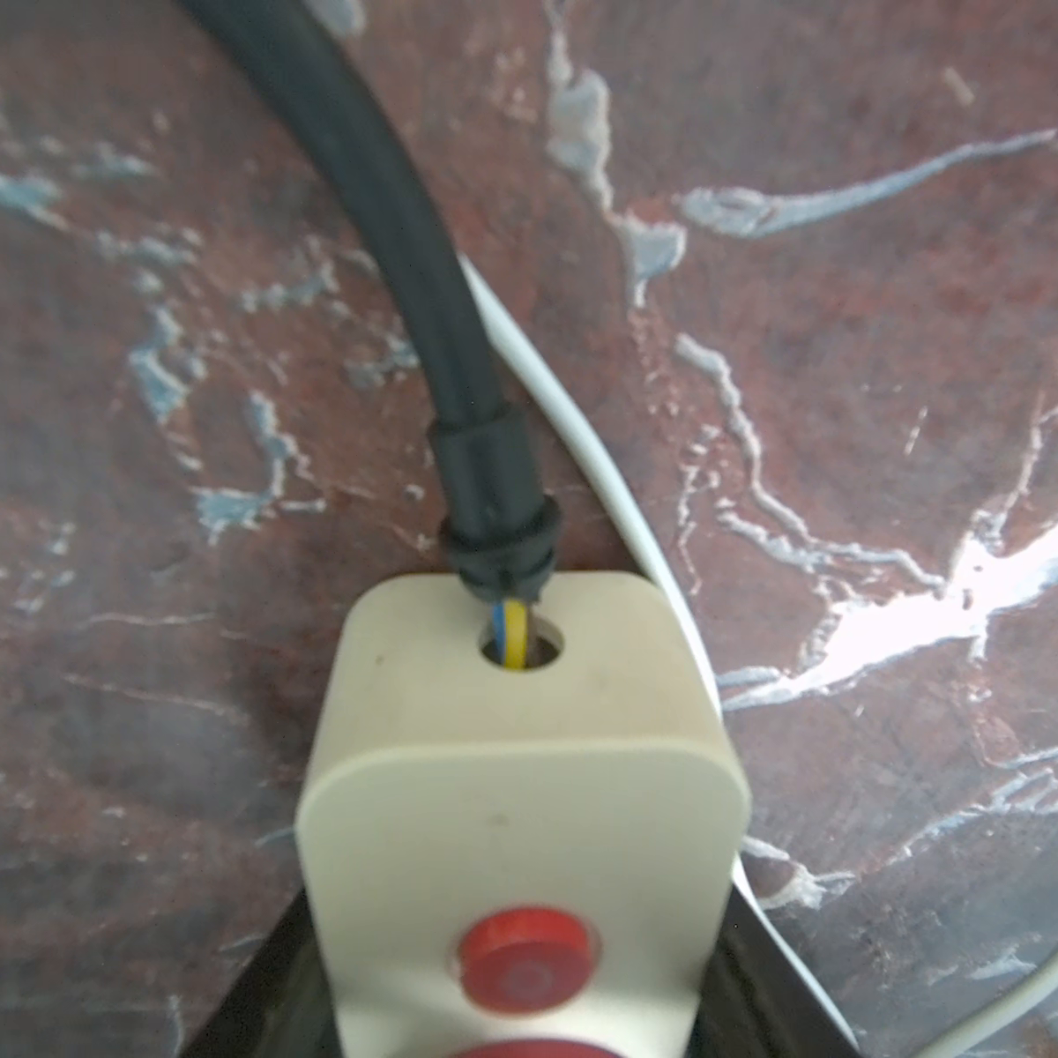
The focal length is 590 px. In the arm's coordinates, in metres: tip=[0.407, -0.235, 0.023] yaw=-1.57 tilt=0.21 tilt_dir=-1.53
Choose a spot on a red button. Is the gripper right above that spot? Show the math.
Red button: at (524, 957)
Going straight down, the gripper lands at: (513, 862)
Gap right in the image ≈ -0.003 m
Gap up in the image ≈ 0.018 m (measured parallel to the ground, though from here the point appears below the landing spot)
Image right, in the arm's axes = (cos(yaw), sin(yaw)) = (cos(-1.57), sin(-1.57)) = (0.001, -1.000)
Image up, in the arm's axes = (-sin(yaw), cos(yaw)) = (1.000, 0.001)
Move = gap right · image right + gap up · image up = -0.003 · (0.001, -1.000) + 0.018 · (1.000, 0.001) = (0.018, 0.003) m
Target = tip + move = (0.407, -0.235) + (0.018, 0.003) = (0.425, -0.232) m
Distance to move = √(0.018² + 0.003²) = 0.018 m
Lined up (within 0.02 m)? 0.018 < 0.02, so yes
